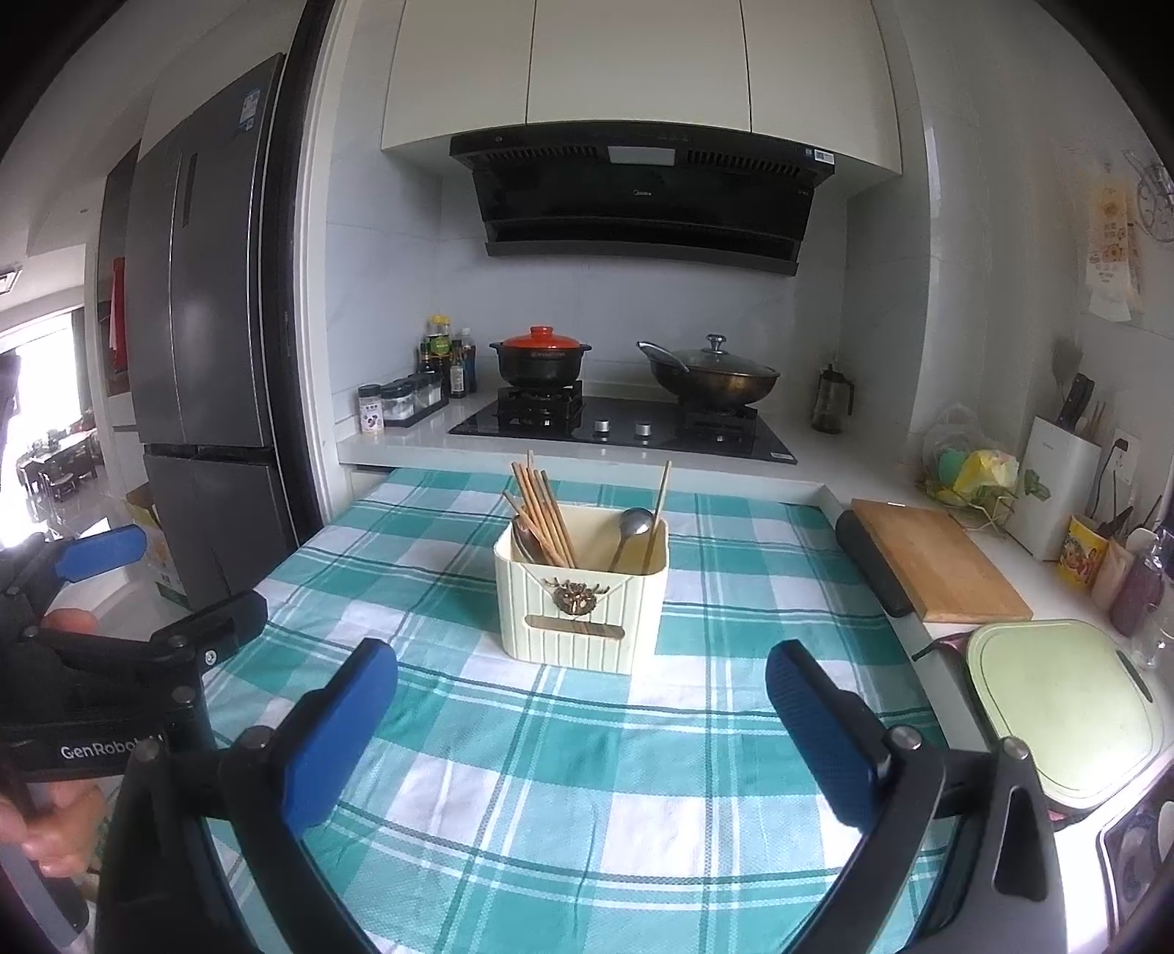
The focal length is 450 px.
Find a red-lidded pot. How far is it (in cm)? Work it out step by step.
Location: (540, 359)
Edges: (498, 357), (581, 357)
Size in the image = 581 − 498 = 83 px
Physical size ≈ 20.2 cm
Depth = focal length × physical size / size in the image = 450 × 20.2 / 83 = 109.5 cm
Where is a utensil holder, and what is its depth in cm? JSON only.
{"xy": [596, 621], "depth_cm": 41.4}
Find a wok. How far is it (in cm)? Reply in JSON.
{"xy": [711, 376], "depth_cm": 90.7}
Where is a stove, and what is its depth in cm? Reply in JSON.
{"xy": [548, 415], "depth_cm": 106.5}
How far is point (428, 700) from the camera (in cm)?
39.5
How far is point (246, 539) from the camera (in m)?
1.031
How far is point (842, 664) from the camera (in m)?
0.435
